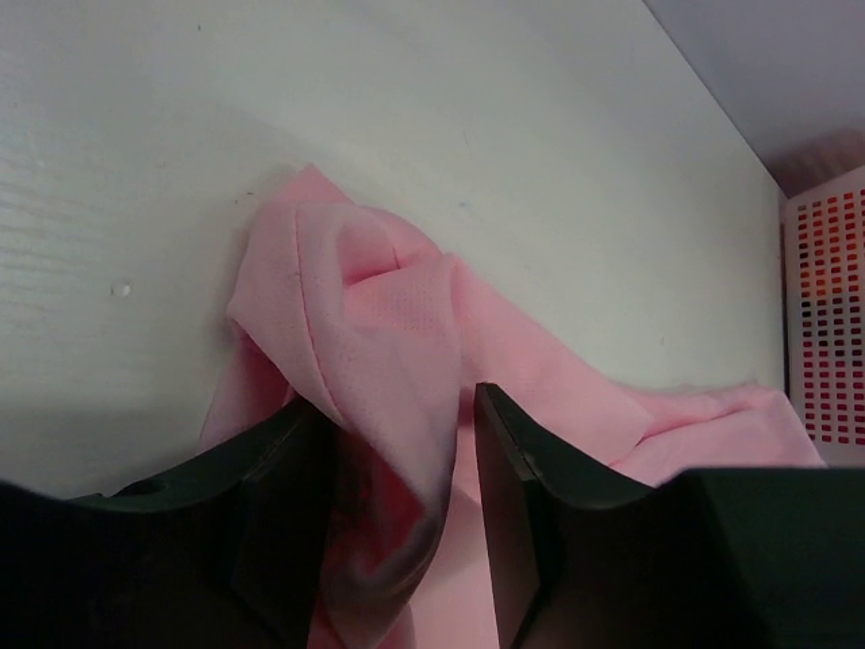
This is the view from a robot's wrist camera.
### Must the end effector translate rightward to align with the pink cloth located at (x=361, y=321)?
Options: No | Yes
No

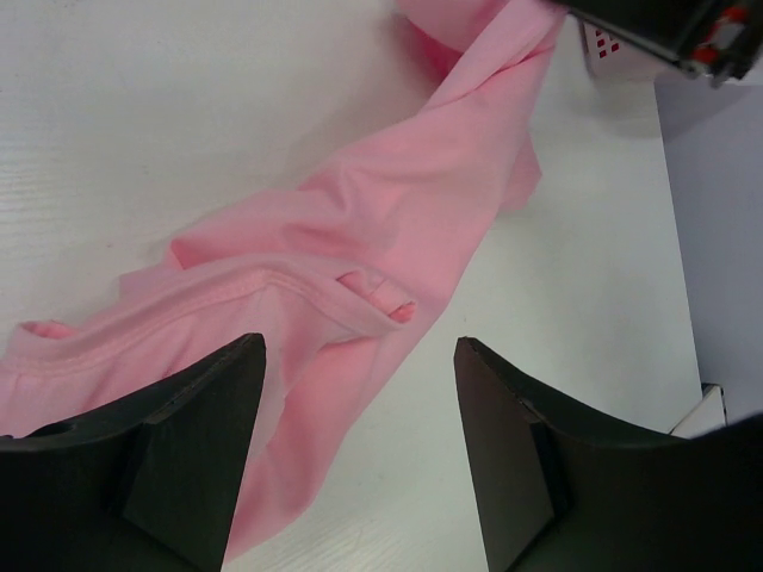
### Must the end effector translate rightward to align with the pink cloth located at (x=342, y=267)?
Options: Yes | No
No

